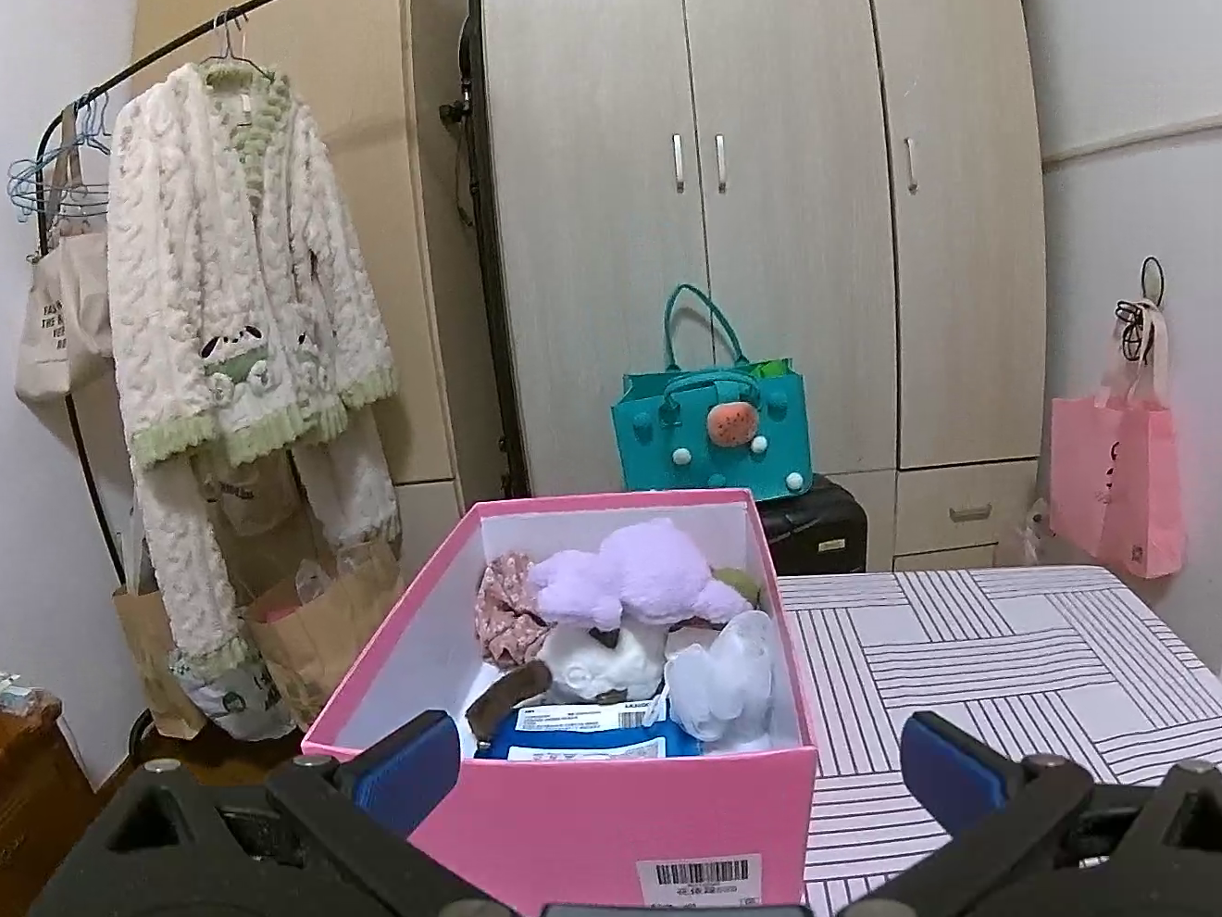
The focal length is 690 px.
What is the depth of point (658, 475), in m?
1.062
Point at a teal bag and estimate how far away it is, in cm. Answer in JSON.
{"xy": [703, 429], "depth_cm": 103.5}
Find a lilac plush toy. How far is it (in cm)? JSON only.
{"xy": [646, 571], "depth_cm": 38.7}
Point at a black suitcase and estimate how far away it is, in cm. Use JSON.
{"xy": [816, 533], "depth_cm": 108.7}
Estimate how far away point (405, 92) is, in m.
1.016
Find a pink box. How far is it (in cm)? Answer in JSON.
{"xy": [538, 835], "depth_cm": 24.8}
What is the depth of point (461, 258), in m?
1.286
